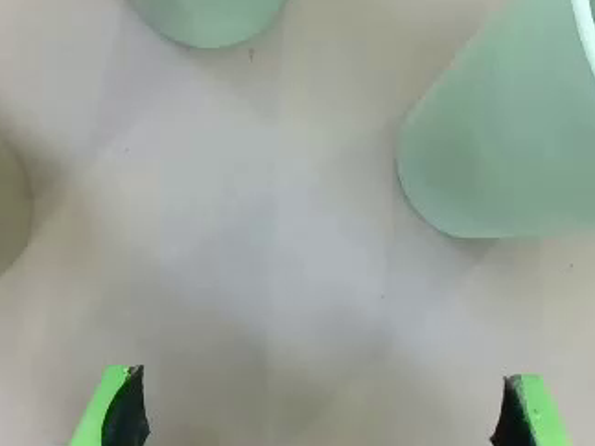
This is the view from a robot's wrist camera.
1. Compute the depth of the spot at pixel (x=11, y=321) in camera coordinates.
23.9 cm.
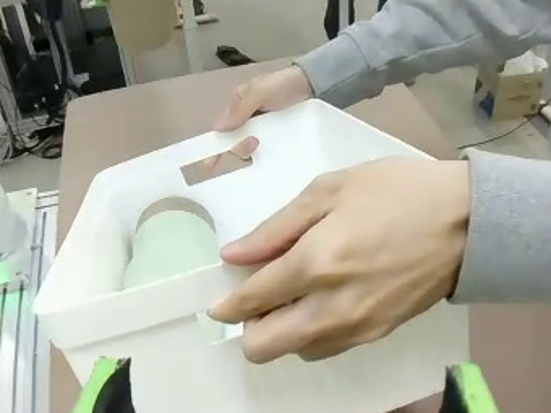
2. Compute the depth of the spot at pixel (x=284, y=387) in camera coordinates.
35.3 cm.
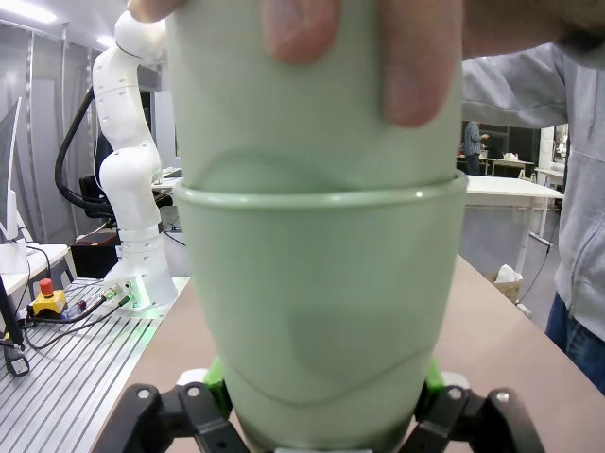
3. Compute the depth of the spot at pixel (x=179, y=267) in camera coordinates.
236.5 cm.
